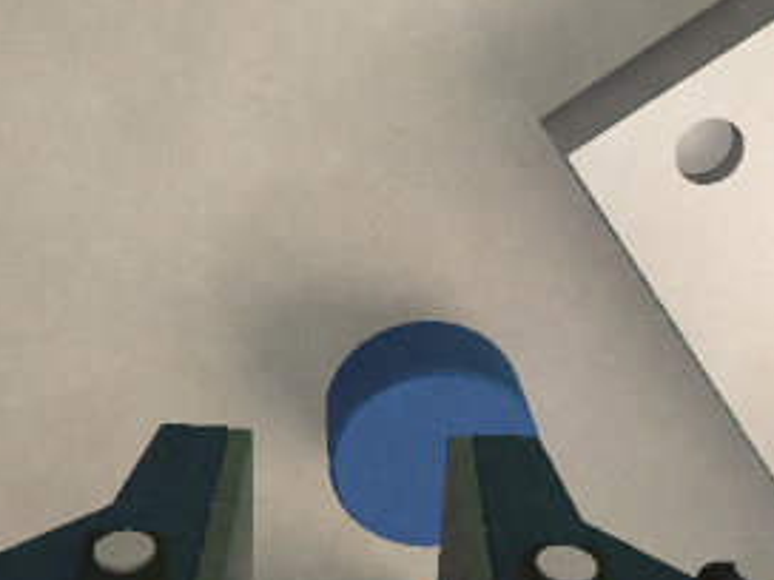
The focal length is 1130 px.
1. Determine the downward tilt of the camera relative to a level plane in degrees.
64°.
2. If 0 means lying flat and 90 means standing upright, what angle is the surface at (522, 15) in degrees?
0°.
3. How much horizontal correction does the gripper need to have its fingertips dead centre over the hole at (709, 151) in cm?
6.5 centimeters.
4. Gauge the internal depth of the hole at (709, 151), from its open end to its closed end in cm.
0.6 centimeters.
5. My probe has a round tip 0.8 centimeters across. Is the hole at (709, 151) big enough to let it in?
Yes.
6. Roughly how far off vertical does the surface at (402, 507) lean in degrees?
90°.
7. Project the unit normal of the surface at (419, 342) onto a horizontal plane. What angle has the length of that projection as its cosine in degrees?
0°.
